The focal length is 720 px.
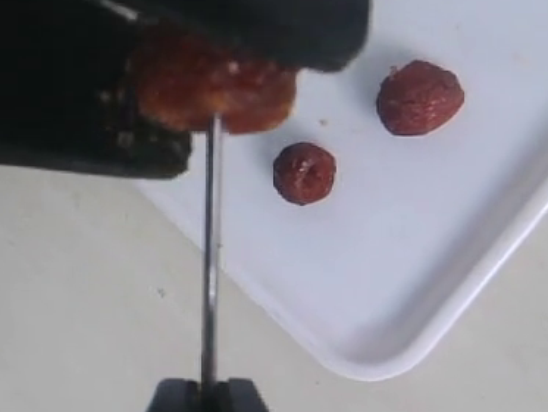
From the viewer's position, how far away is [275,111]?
0.103 meters

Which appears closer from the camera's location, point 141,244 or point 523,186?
point 523,186

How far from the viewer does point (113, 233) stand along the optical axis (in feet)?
1.168

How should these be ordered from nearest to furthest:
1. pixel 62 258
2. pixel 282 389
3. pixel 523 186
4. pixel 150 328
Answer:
pixel 523 186
pixel 282 389
pixel 150 328
pixel 62 258

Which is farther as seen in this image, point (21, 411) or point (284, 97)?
point (21, 411)

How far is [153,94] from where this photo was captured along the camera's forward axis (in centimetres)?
10.2

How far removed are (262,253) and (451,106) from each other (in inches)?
3.91

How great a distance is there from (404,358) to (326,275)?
0.044 m

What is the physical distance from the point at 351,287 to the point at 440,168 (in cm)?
5.7

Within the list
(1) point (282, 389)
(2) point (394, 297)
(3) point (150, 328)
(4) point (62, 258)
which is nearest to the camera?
(2) point (394, 297)

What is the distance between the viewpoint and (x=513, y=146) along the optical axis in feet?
0.856

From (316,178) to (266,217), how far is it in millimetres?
34

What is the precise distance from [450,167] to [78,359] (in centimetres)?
21.0

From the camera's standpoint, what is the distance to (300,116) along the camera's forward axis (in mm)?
304

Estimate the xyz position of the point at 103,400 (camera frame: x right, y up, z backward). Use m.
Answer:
(-0.085, -0.098, -0.354)

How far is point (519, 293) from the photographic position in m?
0.259

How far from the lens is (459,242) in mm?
268

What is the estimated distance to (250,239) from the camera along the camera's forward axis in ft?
1.028

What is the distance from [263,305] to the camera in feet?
1.013

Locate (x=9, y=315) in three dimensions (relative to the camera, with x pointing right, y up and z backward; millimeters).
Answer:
(-148, -61, -392)

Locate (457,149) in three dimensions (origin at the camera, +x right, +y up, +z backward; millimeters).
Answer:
(66, 20, -271)

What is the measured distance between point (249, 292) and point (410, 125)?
0.332ft

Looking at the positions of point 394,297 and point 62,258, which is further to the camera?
point 62,258
